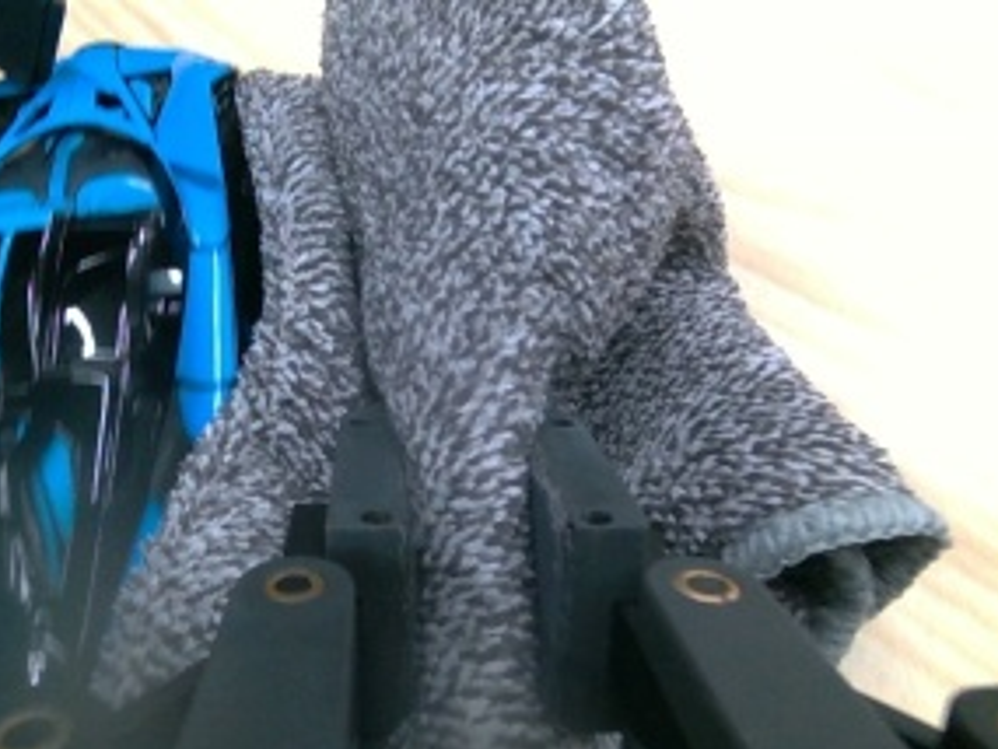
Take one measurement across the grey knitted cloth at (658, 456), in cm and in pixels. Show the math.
Real size ~ 7.8 cm
Opposite edges: (250, 357), (941, 525)
Size in the image = sqrt((941 - 250)**2 + (525 - 357)**2) = 711 px
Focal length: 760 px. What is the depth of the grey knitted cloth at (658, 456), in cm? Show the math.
Depth = focal length * real size / size in the image = 760 * 7.8 / 711 = 8.3 cm
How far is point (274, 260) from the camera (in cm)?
9.8
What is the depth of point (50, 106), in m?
0.142
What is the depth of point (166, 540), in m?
0.089
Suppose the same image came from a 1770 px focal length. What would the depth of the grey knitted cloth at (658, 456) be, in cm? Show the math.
Depth = focal length * real size / size in the image = 1770 * 7.8 / 711 = 19.4 cm
